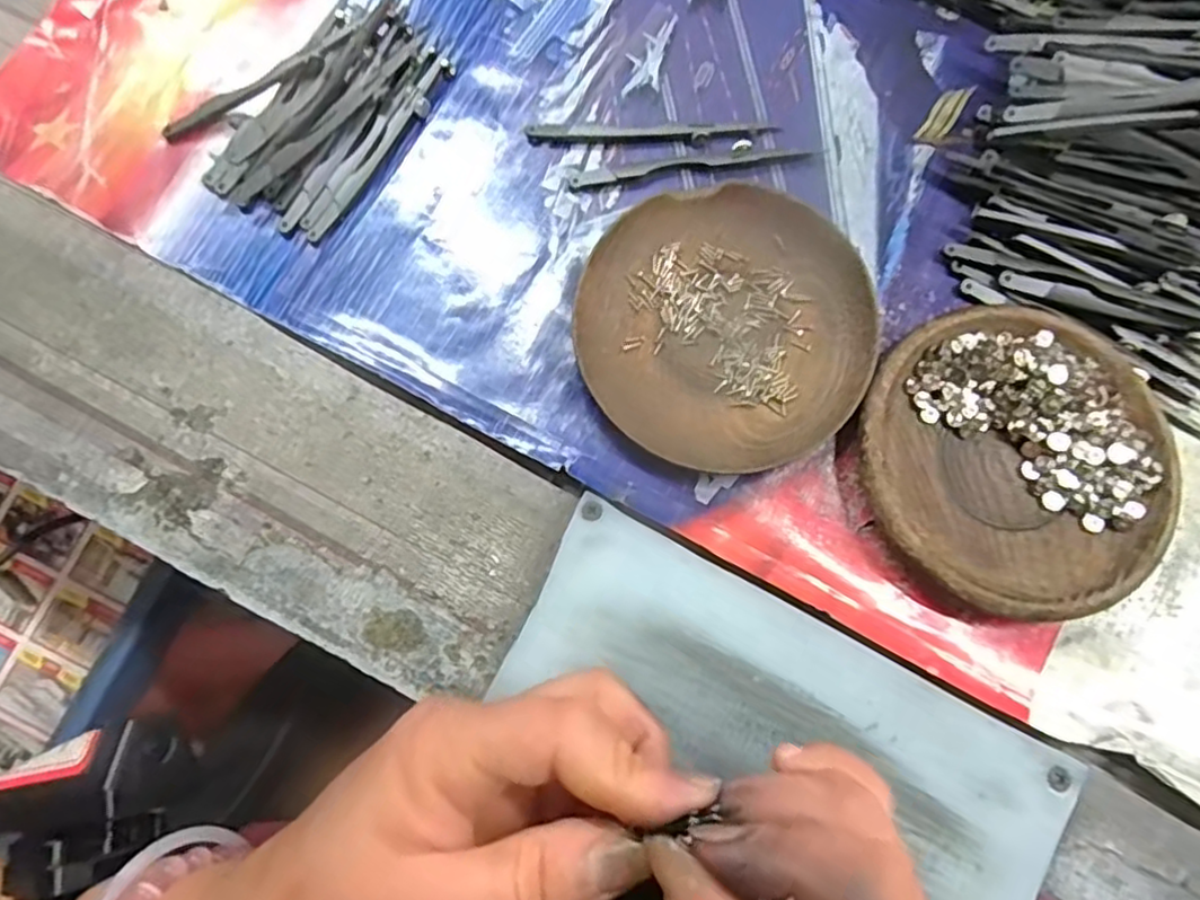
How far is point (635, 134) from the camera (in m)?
0.307
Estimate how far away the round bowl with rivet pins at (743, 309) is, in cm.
28.5
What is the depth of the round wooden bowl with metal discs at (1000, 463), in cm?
26.9
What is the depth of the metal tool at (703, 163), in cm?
30.6
